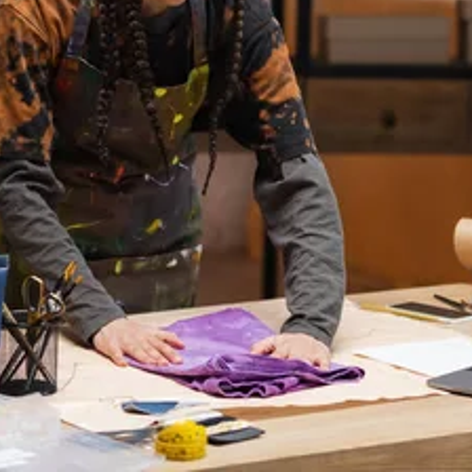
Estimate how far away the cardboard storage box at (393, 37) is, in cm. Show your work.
Edges: (319, 39), (450, 39)
Real size: about 32.0 cm
Size in pixels = 450 - 319 = 131 px
Focal length: about 3120 px
Distance = focal length * real size / size in pixels = 3120 * 32.0 / 131 = 762.1 cm
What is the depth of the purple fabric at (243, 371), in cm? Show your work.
Edges: (135, 365), (362, 375)
Real size: about 25.3 cm
Size in pixels = sqrt((362 - 135)^2 + (375 - 365)^2) = 227 px
Distance = focal length * real size / size in pixels = 3120 * 25.3 / 227 = 347.7 cm
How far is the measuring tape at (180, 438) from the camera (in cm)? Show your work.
Edges: (154, 441), (207, 441)
Real size: about 5.0 cm
Size in pixels = 207 - 154 = 53 px
Distance = focal length * real size / size in pixels = 3120 * 5.0 / 53 = 294.3 cm
